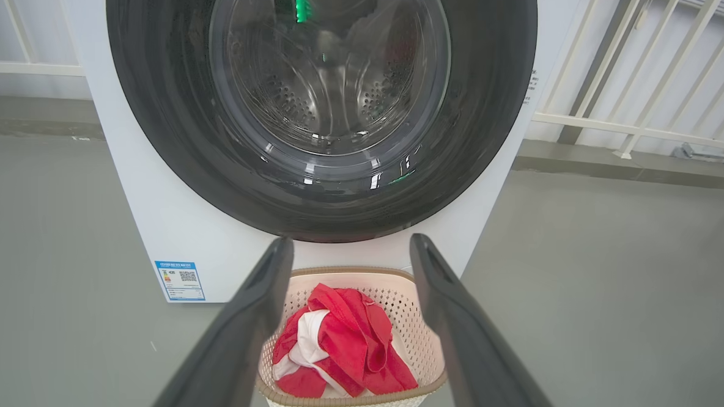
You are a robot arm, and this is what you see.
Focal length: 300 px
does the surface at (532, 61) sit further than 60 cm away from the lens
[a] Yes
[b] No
[b]
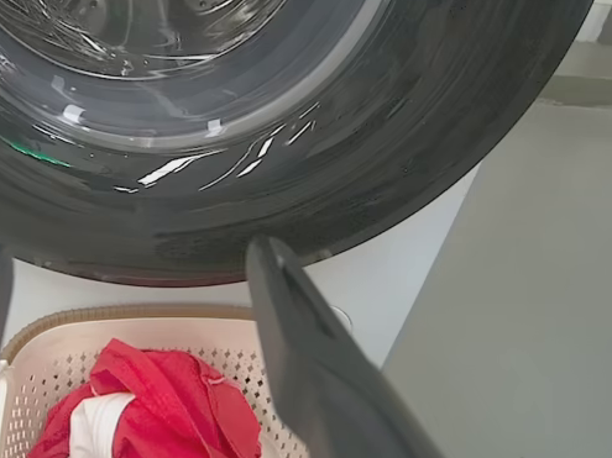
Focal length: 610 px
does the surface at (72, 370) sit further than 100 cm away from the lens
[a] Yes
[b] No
[b]
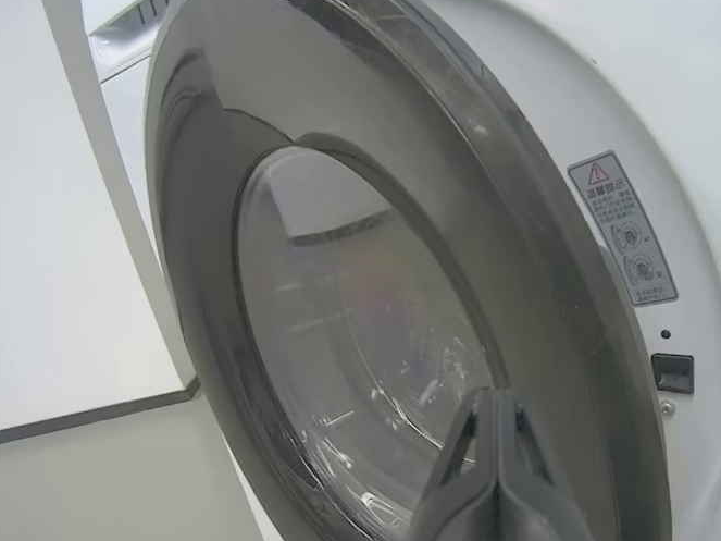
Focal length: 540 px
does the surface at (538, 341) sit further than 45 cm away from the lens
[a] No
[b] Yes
[a]
